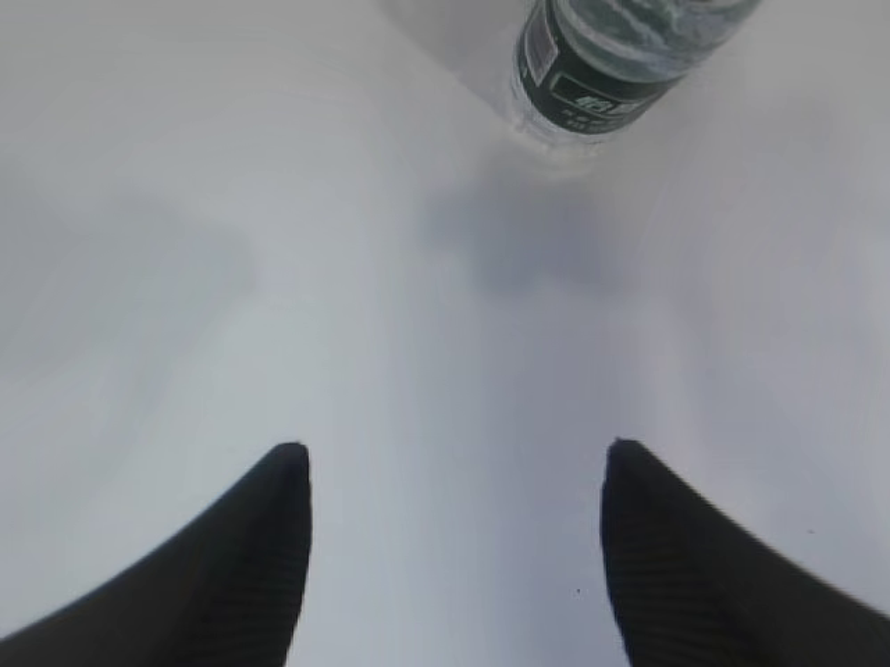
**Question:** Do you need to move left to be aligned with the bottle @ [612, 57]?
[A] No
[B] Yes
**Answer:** [A] No

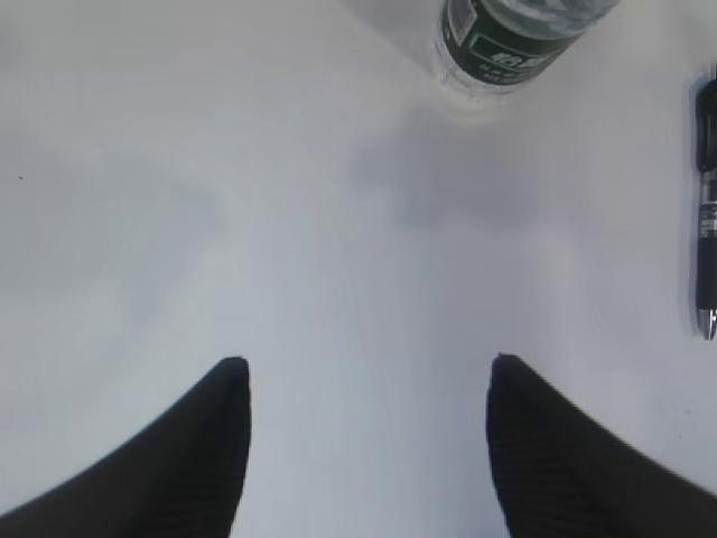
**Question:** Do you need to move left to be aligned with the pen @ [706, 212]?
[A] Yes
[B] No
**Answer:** [B] No

